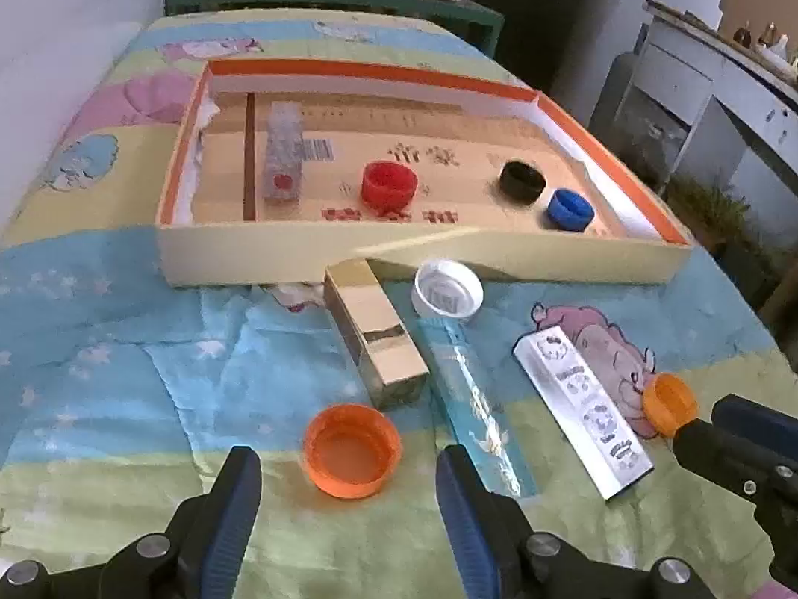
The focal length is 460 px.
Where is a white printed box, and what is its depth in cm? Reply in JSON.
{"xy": [581, 414], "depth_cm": 16.2}
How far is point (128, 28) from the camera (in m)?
0.458
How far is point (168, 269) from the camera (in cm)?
17.8
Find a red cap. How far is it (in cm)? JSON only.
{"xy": [389, 184], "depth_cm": 25.0}
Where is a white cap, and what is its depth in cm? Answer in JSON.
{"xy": [447, 291], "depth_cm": 19.9}
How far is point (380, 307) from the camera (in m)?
0.175
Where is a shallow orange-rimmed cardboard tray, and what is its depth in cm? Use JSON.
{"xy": [417, 265], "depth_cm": 20.0}
